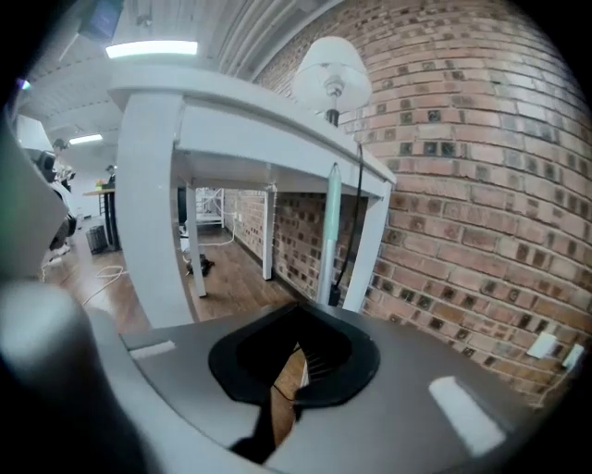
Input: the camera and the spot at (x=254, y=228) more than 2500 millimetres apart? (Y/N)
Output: N
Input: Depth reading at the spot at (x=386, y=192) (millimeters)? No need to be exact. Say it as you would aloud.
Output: three hundred fifty-eight millimetres
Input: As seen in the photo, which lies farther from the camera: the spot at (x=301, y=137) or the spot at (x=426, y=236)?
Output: the spot at (x=426, y=236)
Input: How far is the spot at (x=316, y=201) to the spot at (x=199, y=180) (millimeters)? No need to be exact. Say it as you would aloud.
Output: six hundred thirty-nine millimetres
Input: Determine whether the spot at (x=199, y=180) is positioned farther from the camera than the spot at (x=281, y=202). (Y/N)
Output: N
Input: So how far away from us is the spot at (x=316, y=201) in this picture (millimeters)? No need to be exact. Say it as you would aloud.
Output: six hundred ninety-three millimetres
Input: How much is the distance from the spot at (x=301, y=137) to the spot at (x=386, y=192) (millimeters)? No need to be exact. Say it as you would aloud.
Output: three hundred twenty-eight millimetres
